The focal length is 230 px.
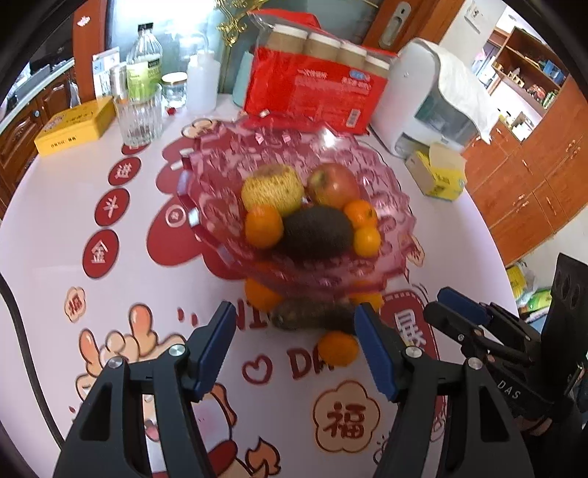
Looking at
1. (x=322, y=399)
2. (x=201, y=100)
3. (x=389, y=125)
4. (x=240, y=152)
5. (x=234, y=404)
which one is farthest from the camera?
(x=389, y=125)

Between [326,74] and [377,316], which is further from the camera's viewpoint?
[326,74]

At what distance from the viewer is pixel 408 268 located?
30.4cm

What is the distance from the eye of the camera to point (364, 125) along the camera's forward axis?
0.426 meters

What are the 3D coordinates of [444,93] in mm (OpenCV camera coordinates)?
(274, -280, 264)

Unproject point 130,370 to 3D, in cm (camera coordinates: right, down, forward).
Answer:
(-6.3, 4.7, 6.1)

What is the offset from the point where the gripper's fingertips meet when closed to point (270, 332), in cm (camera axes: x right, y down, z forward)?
(-2.1, 4.7, 8.1)

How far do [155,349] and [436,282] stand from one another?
0.389 metres

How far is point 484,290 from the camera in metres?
0.348

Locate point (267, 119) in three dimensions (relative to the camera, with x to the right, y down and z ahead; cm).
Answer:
(-3.5, -18.4, 28.1)

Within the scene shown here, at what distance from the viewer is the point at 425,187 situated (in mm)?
408

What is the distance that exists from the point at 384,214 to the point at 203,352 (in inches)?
10.57

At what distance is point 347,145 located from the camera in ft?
1.012

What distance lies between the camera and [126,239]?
20.8cm

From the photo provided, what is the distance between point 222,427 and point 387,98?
0.622 meters

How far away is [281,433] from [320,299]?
141 mm

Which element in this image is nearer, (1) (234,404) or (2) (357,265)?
(1) (234,404)

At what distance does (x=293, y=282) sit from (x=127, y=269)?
0.585 ft

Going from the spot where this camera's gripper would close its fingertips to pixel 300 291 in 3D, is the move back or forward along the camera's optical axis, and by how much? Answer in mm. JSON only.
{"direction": "forward", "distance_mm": 34}

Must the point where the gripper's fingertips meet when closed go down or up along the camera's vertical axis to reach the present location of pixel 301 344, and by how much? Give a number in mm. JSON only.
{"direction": "down", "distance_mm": 61}

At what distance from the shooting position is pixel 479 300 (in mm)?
328

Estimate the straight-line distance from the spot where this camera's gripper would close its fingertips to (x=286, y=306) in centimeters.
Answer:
3.8

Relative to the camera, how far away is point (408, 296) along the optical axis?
28.0 cm

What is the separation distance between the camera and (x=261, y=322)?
21.4cm

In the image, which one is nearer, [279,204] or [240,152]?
[279,204]

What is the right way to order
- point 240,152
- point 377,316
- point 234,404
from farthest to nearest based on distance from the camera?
point 240,152
point 234,404
point 377,316

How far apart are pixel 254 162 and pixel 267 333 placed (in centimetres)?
21.6
